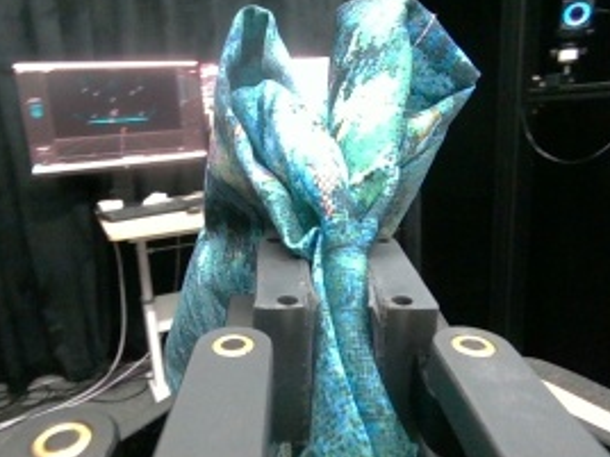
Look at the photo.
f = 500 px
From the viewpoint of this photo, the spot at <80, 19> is 1.67 m away.
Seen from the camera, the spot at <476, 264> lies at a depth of 1.54 m.
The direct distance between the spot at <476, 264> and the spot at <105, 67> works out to 1.33 m.
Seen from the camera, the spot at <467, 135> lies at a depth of 1.43 m.
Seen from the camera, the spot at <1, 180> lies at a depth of 1.67 m.
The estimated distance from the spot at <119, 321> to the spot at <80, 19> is 1.11 m.
